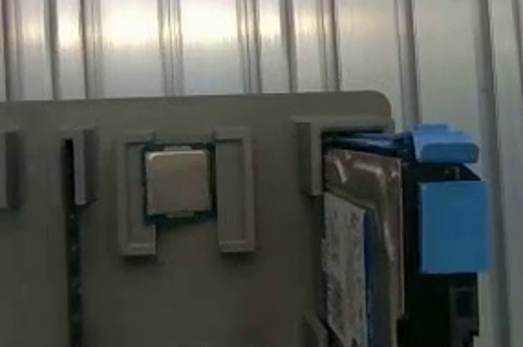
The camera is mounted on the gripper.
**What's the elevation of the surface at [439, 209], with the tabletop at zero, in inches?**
It's 6.3 inches up.

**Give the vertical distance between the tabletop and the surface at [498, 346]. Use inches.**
Its height is 0.0 inches.

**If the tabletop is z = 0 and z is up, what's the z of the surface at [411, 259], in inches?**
Its height is 6.2 inches.

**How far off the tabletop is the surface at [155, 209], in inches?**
Its height is 0.8 inches.

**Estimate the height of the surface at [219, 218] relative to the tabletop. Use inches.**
It's 0.6 inches up.

